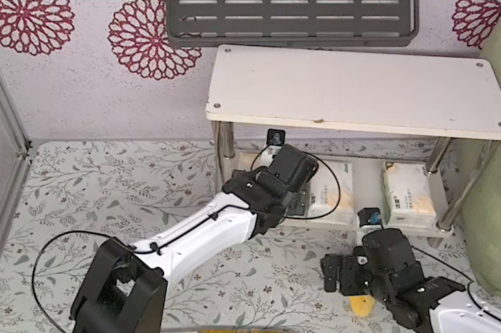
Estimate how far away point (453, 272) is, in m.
0.748
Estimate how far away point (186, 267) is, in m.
0.580
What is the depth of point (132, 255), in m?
0.552
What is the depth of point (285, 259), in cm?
102.6
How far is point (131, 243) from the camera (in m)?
1.055
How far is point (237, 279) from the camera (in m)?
0.994
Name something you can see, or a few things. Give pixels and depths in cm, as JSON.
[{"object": "white two-tier shelf", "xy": [409, 94], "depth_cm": 83.8}, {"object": "small yellow object", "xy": [362, 306], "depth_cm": 92.9}]
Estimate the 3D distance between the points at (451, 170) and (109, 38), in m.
0.868
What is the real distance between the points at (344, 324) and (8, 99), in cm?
92.0
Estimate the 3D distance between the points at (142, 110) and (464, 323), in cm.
88.1
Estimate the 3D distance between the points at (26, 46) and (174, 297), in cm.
64.0
